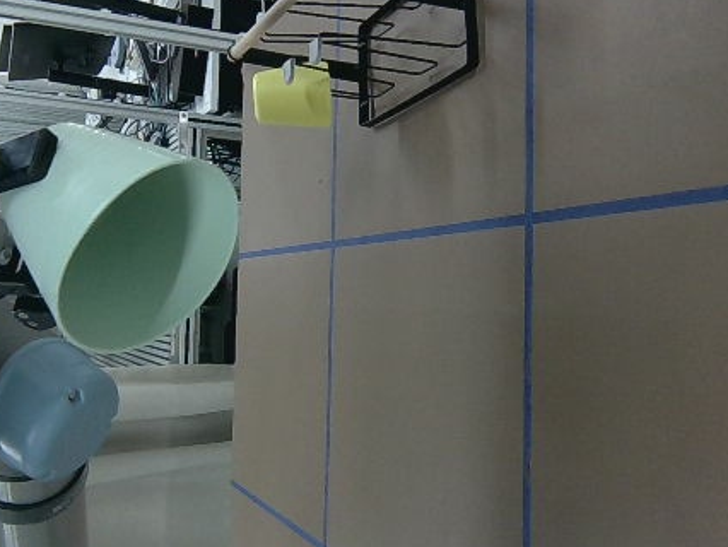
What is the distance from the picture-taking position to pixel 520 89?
718mm

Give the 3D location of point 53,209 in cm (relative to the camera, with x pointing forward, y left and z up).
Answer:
(27.8, 11.2, 2.3)

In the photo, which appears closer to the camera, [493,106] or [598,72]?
[598,72]

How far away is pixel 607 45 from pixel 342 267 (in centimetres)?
49.4

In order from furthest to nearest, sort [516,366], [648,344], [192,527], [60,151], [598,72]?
[192,527] > [516,366] > [598,72] > [648,344] > [60,151]

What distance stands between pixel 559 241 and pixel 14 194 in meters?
0.472

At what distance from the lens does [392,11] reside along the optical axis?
92.8cm

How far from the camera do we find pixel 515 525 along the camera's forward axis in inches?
28.00

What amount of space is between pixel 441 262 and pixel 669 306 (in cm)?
29.1

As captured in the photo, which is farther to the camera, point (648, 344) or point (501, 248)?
point (501, 248)

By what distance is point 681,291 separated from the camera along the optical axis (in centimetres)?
55.8

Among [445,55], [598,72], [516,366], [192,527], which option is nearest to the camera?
[598,72]

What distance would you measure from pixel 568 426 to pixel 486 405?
110 mm

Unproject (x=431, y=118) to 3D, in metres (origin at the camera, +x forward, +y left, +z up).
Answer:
(0.849, -0.072, 0.166)

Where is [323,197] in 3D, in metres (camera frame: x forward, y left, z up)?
(1.094, 0.056, 0.106)

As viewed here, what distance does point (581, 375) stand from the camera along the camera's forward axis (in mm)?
642

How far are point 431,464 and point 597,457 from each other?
9.53 inches

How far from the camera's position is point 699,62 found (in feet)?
1.797

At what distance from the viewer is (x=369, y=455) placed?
953 mm

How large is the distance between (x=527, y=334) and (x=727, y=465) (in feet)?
0.687

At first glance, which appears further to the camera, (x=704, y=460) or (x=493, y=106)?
(x=493, y=106)

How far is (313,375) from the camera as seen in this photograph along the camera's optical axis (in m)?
1.109

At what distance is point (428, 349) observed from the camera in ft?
2.775
